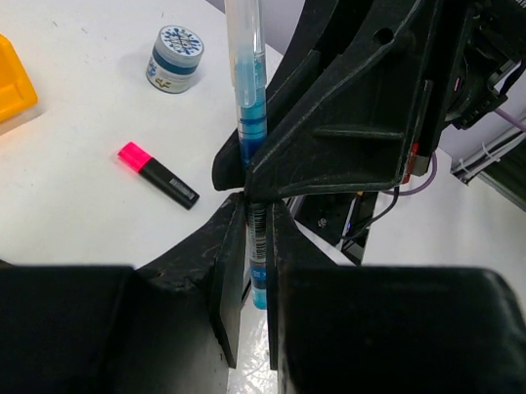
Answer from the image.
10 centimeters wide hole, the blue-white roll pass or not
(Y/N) Y
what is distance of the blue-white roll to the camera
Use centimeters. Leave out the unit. 50.5
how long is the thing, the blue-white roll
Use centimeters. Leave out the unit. 9.2
